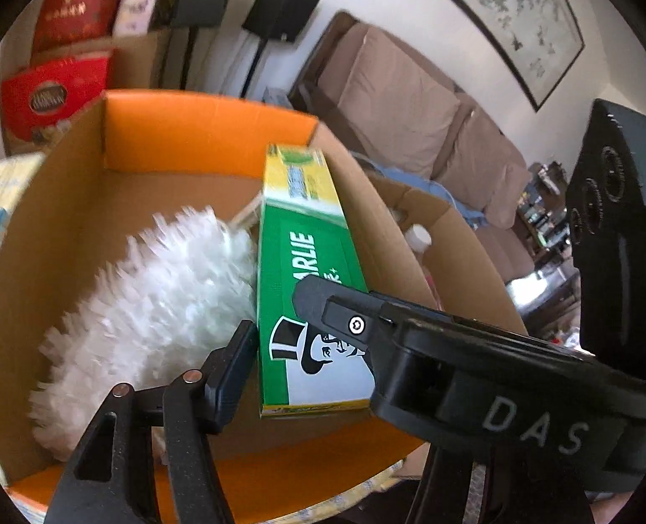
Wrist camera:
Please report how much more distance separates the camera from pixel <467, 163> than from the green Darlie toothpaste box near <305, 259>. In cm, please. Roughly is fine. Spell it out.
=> ninety-seven centimetres
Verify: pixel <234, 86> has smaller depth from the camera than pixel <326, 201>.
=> no
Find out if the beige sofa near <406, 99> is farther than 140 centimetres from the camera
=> no
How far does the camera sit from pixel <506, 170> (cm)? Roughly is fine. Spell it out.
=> one hundred twenty-six centimetres
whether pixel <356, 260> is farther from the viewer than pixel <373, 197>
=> no
